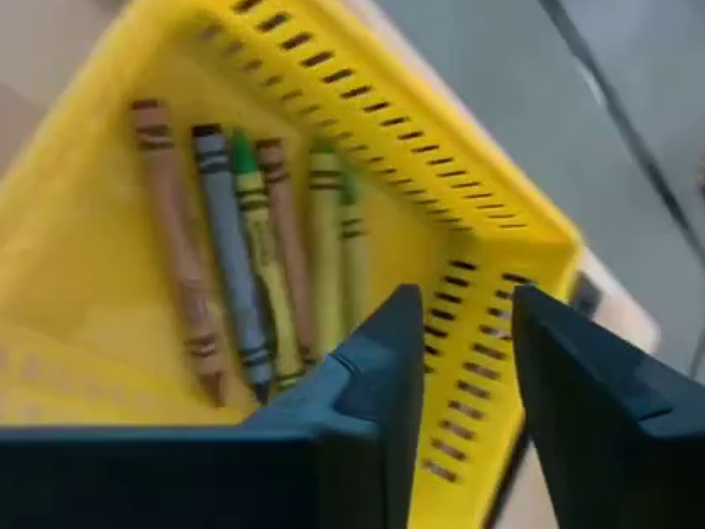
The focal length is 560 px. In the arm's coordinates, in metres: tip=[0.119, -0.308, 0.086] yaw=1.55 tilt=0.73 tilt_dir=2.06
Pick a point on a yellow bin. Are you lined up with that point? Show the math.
Yellow bin: at (38, 333)
Where the gripper would land, going straight down: (296, 275)
Error right in the picture: about -0.069 m
Error up in the picture: about -0.010 m
Picture right, in the arm's axes = (cos(yaw), sin(yaw)) = (cos(1.55), sin(1.55)) = (0.021, 1.000)
Picture up, in the arm's axes = (-sin(yaw), cos(yaw)) = (-1.000, 0.021)
Move = error right * picture right + error up * picture up = -0.069 * (0.021, 1.000) + (-0.010) * (-1.000, 0.021) = (0.009, -0.069) m
Goal = tip + move = (0.119, -0.308) + (0.009, -0.069) = (0.128, -0.377) m
Length of the move = sqrt(0.009^2 + (-0.069)^2) = 0.070 m
Lined up (within 0.02 m)? 0.070 >= 0.02, so no
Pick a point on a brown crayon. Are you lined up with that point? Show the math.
Brown crayon: at (151, 125)
Where the gripper would land, going straight down: (296, 275)
Error right in the picture: about -0.043 m
Error up in the picture: about 0.043 m
Picture right, in the arm's axes = (cos(yaw), sin(yaw)) = (cos(1.55), sin(1.55)) = (0.021, 1.000)
Picture up, in the arm's axes = (-sin(yaw), cos(yaw)) = (-1.000, 0.021)
Move = error right * picture right + error up * picture up = -0.043 * (0.021, 1.000) + 0.043 * (-1.000, 0.021) = (-0.044, -0.042) m
Goal = tip + move = (0.119, -0.308) + (-0.044, -0.042) = (0.075, -0.350) m
Length of the move = sqrt((-0.044)^2 + (-0.042)^2) = 0.061 m
Lined up (within 0.02 m)? 0.061 >= 0.02, so no
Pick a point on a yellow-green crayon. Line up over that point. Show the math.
Yellow-green crayon: at (245, 166)
Where the gripper would land, going straight down: (296, 275)
Error right in the picture: about -0.017 m
Error up in the picture: about 0.034 m
Picture right, in the arm's axes = (cos(yaw), sin(yaw)) = (cos(1.55), sin(1.55)) = (0.021, 1.000)
Picture up, in the arm's axes = (-sin(yaw), cos(yaw)) = (-1.000, 0.021)
Move = error right * picture right + error up * picture up = -0.017 * (0.021, 1.000) + 0.034 * (-1.000, 0.021) = (-0.034, -0.016) m
Goal = tip + move = (0.119, -0.308) + (-0.034, -0.016) = (0.085, -0.324) m
Length of the move = sqrt((-0.034)^2 + (-0.016)^2) = 0.038 m
Lined up already (within 0.02 m)? 0.038 >= 0.02, so no
